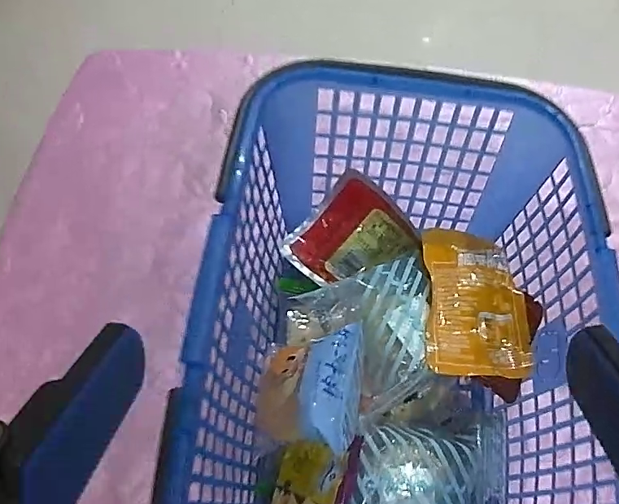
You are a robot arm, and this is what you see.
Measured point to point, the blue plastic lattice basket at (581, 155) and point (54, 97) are 44 inches apart.
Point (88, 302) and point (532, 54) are 47 inches apart.
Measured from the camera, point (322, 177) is 12 inches away.
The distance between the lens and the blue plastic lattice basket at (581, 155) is 9 inches.
